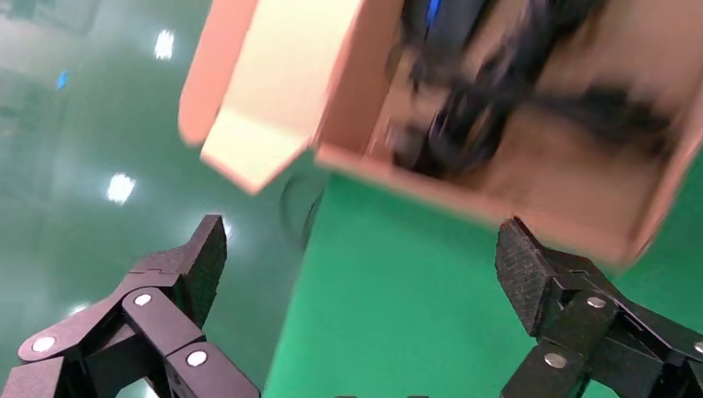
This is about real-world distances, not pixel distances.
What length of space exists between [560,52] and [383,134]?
0.112 m

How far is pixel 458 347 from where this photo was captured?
25.8 centimetres

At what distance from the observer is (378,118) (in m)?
0.279

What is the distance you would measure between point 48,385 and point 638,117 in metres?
0.258

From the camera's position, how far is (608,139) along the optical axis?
0.227 metres

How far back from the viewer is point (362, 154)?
278 mm

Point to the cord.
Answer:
(497,97)

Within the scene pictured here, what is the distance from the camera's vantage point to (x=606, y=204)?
0.228m

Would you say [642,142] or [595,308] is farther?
[642,142]

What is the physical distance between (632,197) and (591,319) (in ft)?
0.503

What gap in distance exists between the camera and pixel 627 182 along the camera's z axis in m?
0.225

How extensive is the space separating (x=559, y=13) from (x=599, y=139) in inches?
2.82

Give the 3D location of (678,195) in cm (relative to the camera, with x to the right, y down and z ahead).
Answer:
(16.3, -0.2, 21.7)

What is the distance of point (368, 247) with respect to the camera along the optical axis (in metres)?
0.296

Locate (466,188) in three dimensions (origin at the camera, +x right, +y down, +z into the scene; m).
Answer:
(0.070, -0.006, 0.264)

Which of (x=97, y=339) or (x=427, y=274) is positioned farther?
(x=427, y=274)

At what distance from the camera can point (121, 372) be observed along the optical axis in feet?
0.322
